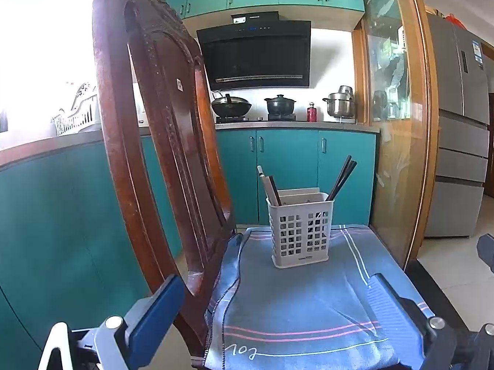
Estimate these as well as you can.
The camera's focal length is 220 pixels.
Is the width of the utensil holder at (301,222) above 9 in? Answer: No.
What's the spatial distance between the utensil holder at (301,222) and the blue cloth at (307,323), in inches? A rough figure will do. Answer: 8 in.
